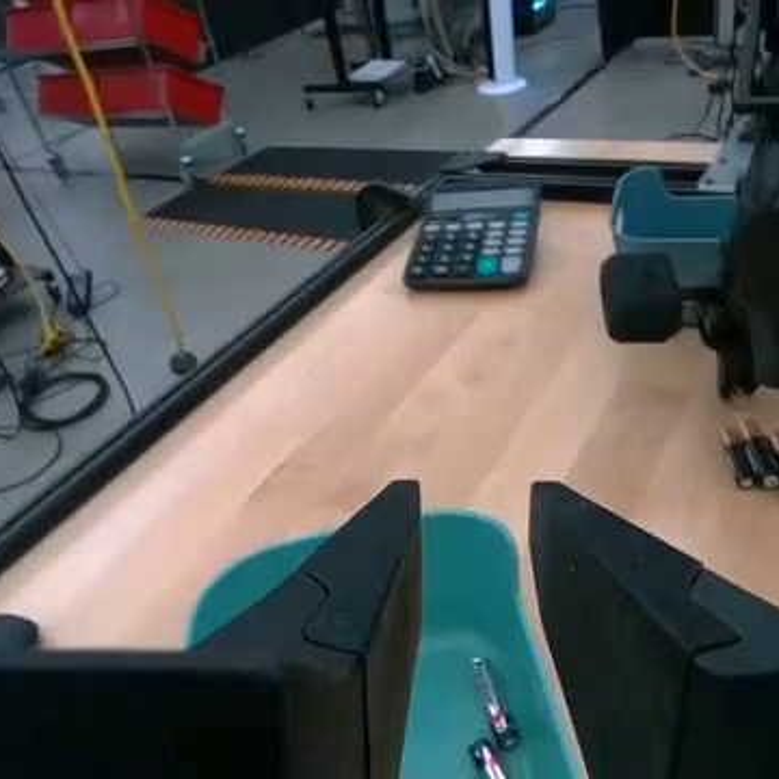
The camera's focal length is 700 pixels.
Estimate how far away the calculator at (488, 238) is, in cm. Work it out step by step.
Physical size: about 11.7 cm
Edges: (416, 238), (535, 238)
Size in the image = 535 - 416 = 119 px
Distance = focal length * physical size / size in the image = 700 * 11.7 / 119 = 68.8 cm
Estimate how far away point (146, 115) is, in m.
3.72
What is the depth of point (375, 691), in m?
0.07
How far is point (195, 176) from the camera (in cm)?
397.2
